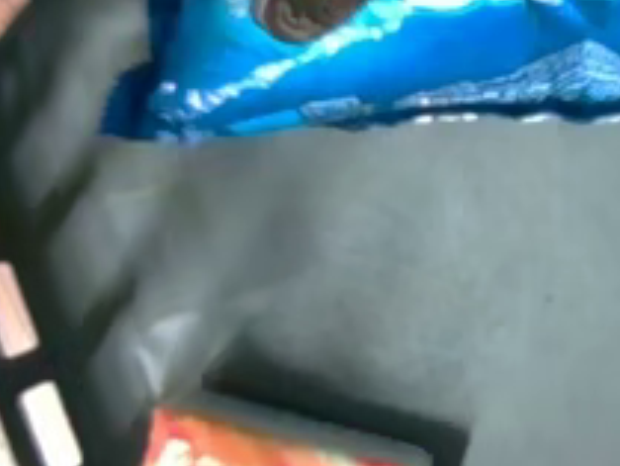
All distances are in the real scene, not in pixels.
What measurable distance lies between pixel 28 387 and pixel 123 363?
0.094 ft

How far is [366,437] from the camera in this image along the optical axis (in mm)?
272

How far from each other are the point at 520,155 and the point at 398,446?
88 mm

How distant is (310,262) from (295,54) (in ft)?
0.21

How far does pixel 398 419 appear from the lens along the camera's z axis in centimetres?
27.6

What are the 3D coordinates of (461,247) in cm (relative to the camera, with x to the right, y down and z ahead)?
(4.3, 0.4, 26.5)

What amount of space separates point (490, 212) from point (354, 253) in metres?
0.04

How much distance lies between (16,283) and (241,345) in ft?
0.21

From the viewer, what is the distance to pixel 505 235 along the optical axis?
0.26m

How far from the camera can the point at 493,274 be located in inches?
10.35

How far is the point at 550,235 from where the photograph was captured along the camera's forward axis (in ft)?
0.84

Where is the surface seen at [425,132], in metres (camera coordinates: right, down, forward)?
(0.033, -0.028, 0.265)

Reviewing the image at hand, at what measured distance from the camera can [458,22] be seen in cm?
22.1

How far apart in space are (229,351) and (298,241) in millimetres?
39

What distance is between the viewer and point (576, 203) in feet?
0.83

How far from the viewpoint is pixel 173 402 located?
0.916 ft

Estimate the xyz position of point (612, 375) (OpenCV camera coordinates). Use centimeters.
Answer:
(8.3, 3.9, 25.5)

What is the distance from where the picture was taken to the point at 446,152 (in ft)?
0.86
